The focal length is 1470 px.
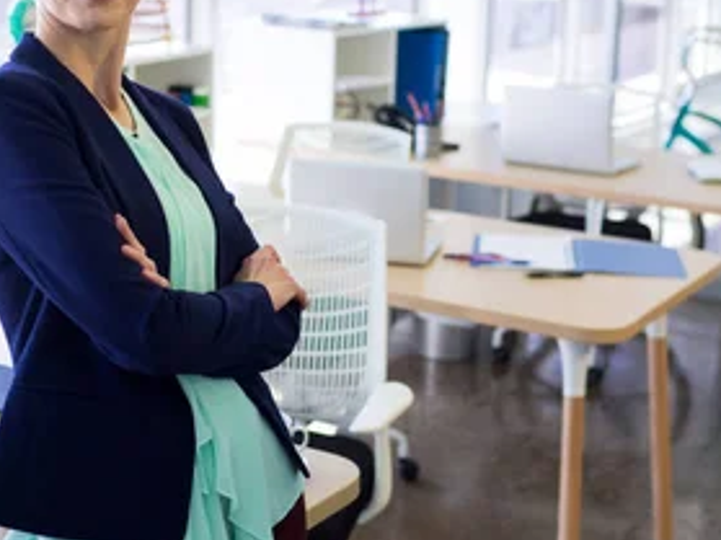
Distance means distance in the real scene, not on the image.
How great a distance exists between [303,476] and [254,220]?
1.37m

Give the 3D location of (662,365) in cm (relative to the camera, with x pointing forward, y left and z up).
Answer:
(363, -73, -23)

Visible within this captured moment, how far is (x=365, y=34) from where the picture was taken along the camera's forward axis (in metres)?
5.72

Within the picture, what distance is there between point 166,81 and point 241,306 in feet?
10.8

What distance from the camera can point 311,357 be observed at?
10.3 feet

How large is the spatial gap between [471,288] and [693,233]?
8.89 ft

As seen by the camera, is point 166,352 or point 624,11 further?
point 624,11

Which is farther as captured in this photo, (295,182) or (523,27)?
(523,27)

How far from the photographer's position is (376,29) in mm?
5482

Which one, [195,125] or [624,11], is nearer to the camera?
[195,125]

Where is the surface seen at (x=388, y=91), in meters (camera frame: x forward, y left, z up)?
(5.84, -0.11, 0.71)

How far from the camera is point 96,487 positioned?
1.65 meters

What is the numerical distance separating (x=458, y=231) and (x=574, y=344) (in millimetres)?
872

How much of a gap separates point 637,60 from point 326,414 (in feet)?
12.0

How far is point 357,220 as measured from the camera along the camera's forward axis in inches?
123

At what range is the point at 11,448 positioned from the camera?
1632 mm

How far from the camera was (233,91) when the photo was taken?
5.62 meters

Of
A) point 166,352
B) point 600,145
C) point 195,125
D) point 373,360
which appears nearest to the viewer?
point 166,352

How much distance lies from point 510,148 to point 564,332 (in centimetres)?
178

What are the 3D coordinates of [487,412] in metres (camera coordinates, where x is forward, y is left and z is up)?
(4.85, -0.41, -0.46)

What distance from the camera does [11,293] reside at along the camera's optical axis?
168 centimetres

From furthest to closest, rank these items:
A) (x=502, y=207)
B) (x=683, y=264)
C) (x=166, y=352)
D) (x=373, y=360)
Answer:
(x=502, y=207), (x=683, y=264), (x=373, y=360), (x=166, y=352)

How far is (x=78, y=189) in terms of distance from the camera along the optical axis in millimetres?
1615
